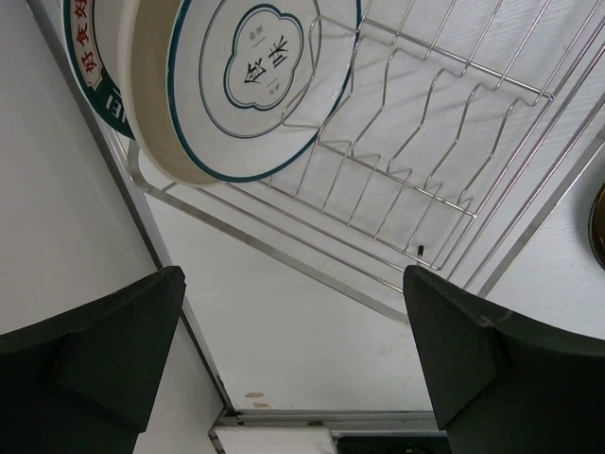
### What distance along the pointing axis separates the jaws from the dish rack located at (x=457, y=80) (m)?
approximately 0.215 metres

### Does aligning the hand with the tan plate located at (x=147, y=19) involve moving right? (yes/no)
no

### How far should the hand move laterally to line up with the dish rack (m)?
0.136 metres to the right

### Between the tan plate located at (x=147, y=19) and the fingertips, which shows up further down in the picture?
the fingertips

